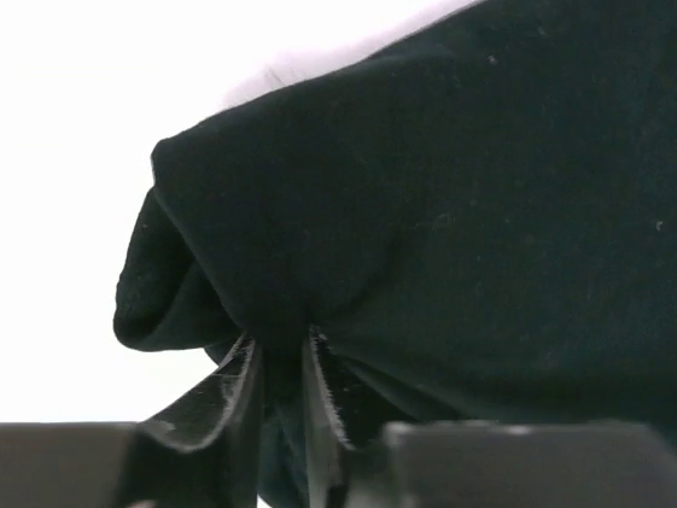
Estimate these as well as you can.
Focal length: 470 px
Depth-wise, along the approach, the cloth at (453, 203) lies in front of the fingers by 2 centimetres.
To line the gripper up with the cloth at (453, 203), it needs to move 5 centimetres right.
